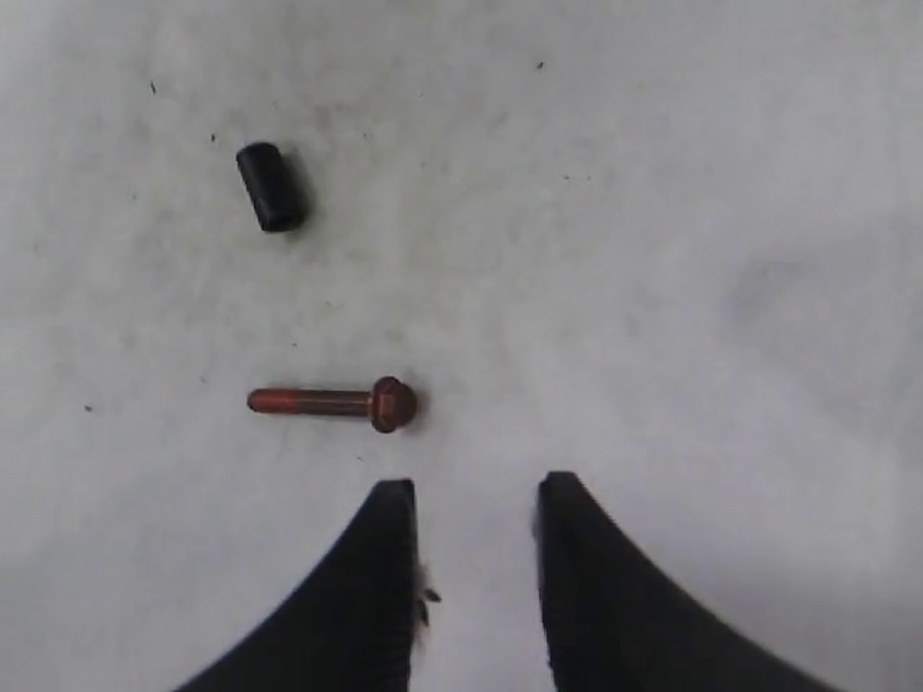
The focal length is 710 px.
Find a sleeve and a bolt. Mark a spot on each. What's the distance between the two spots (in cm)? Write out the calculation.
Sleeve: at (270, 186), depth ≈ 26.6 cm
Bolt: at (335, 402), depth ≈ 25.5 cm
Difference in the image plane ≈ 8.4 cm
Depth difference = 26.6 - 25.5 = 1.1 cm
Total distance = sqrt(difference in the image plane^2 + depth difference^2) = sqrt(8.4^2 + 1.1^2) = 8.5 cm
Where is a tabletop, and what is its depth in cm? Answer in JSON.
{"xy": [692, 216], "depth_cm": 21.9}
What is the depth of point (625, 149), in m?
0.229
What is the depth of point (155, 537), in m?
0.303
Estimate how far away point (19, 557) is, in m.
0.337
